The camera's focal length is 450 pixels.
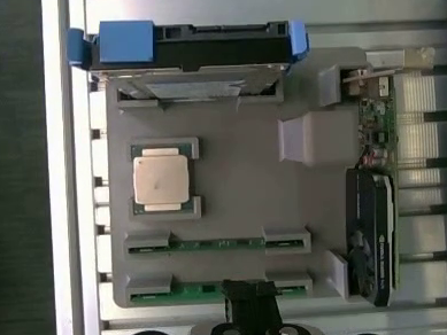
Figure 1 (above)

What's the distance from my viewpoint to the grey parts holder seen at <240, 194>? 374 mm
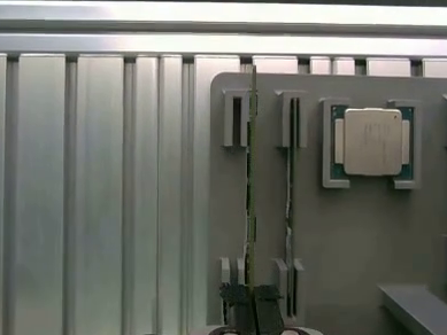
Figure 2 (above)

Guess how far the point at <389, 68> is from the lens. 309 mm
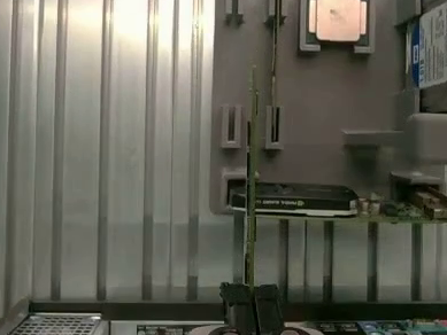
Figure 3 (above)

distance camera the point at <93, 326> 375 mm
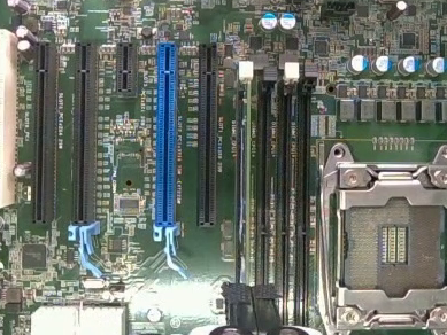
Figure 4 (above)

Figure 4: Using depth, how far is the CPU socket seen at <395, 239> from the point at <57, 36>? 204 mm
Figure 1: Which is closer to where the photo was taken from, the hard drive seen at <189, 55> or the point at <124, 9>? the hard drive seen at <189, 55>
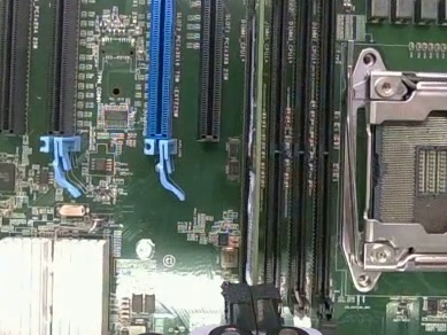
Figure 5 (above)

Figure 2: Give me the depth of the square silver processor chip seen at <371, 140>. 290 mm
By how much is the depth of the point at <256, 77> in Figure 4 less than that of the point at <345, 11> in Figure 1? 147 mm
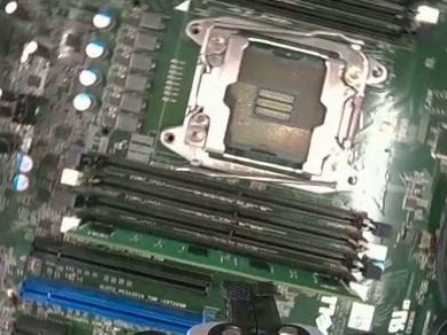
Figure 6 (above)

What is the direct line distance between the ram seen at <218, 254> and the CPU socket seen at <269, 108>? 76 mm
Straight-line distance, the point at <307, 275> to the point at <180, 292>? 65 mm
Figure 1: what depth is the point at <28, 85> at 1212 mm
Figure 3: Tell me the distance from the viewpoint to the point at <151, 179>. 400 mm
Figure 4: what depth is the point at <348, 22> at 230 mm
